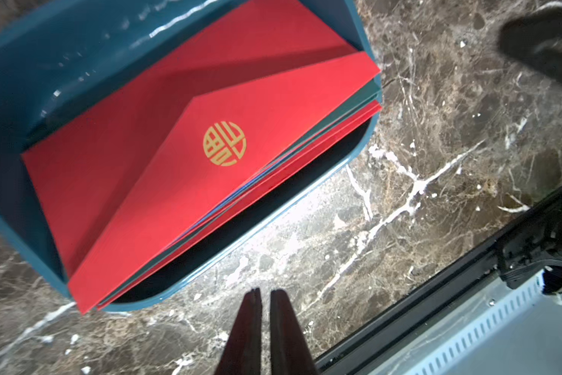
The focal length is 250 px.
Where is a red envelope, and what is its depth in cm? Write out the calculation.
Pixel: (329, 139)
Edge pixels: (98, 307), (378, 103)
Span in pixels = √((378 − 98)² + (307 − 103)²) = 346 px
Actual span ≈ 21.4 cm
Depth = focal length × actual span / span in pixels = 250 × 21.4 / 346 = 15.5 cm
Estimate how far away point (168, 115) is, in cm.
16.9
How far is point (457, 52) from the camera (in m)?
0.28
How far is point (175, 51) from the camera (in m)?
0.19
